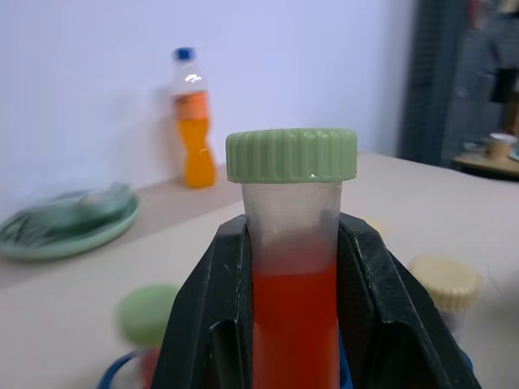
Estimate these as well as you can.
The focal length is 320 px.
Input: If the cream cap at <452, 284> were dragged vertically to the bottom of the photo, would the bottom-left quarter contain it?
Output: no
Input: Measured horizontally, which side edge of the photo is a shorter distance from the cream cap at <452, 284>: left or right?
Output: right
